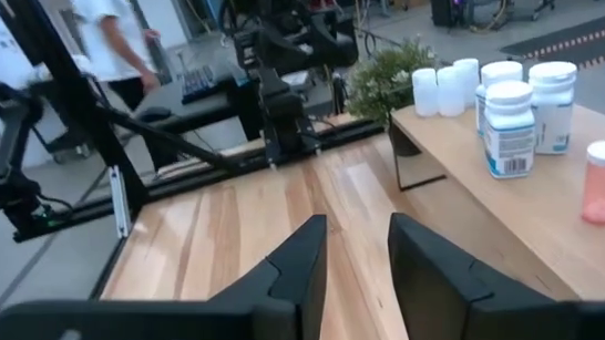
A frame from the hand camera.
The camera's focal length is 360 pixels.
Question: For this image, determine the depth of point (511, 7). I need it in cm.
Answer: From the viewpoint of this photo, point (511, 7) is 454.4 cm away.

Question: Report the depth value at point (346, 319). I need it in cm.
Answer: Along the camera's viewing axis, point (346, 319) is 43.4 cm out.

Question: Give me the range from the camera to point (239, 175). I need it in cm.
Answer: From the viewpoint of this photo, point (239, 175) is 84.8 cm away.

